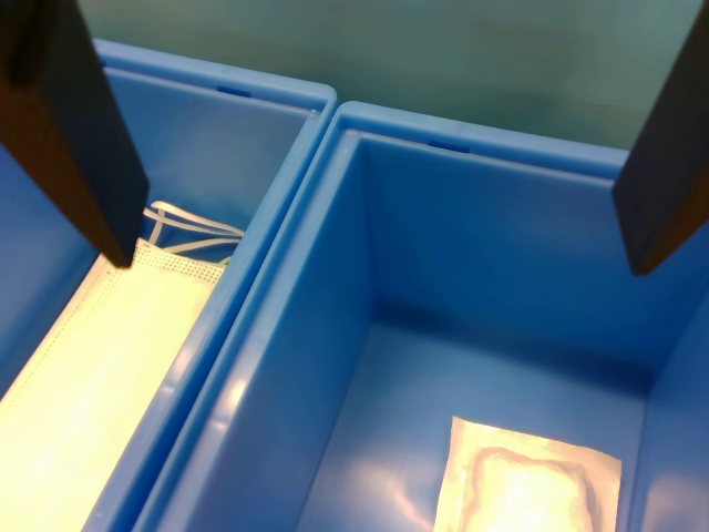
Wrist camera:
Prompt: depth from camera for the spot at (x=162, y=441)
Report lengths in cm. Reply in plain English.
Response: That's 18.9 cm.

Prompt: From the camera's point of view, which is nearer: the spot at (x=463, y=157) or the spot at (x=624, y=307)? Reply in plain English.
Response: The spot at (x=463, y=157) is the nearer one.

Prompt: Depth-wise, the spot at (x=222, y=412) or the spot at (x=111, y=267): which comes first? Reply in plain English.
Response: The spot at (x=222, y=412), I think.

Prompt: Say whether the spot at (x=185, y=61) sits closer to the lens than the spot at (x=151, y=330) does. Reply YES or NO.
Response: YES

